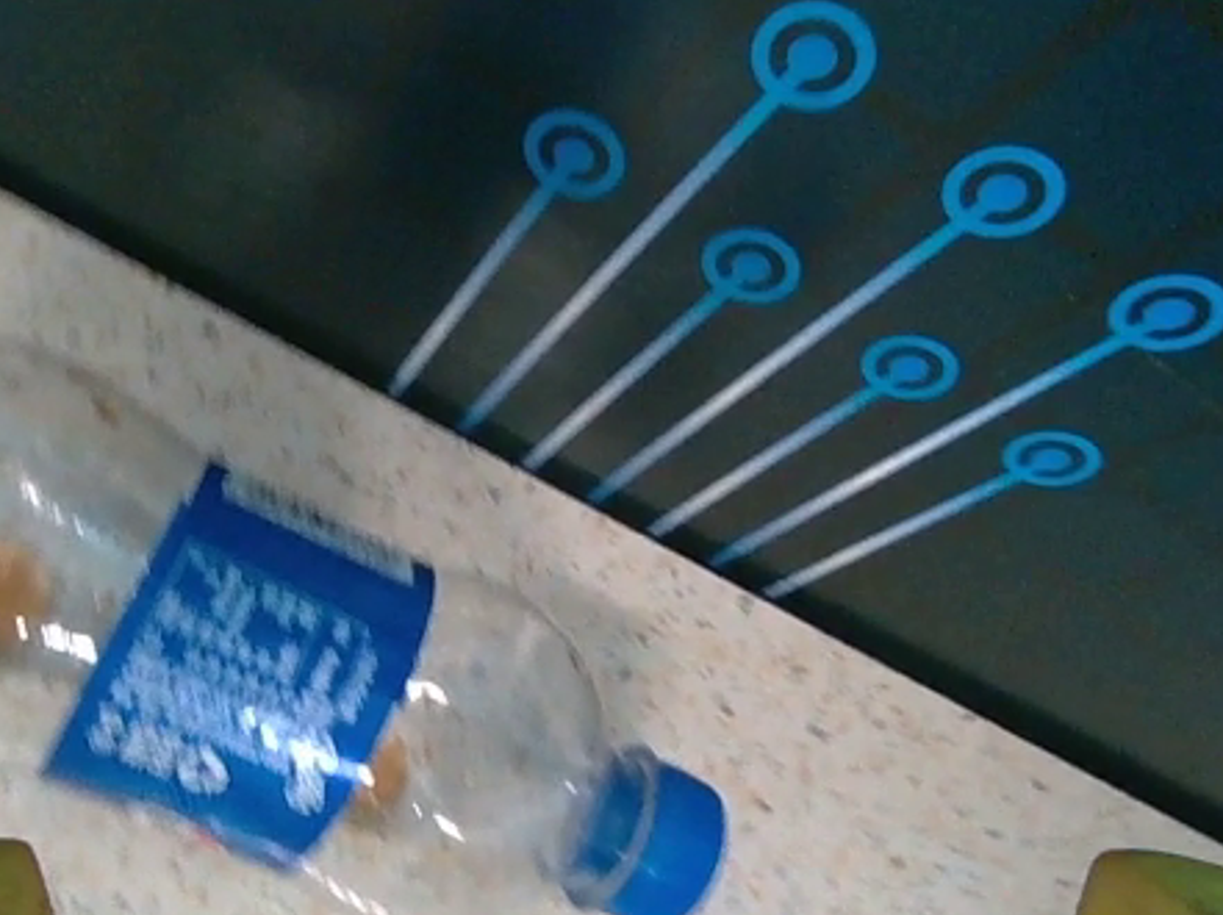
To move the bottle at column 367, row 719 onto the spot of the blue cap at column 658, row 830 by the shortest path, which way does it go in the image, left or right?
Right

Does moving the blue cap at column 658, row 830 rightward, as the camera sees it, eat into the gap between it and the bottle at column 367, row 719?
No

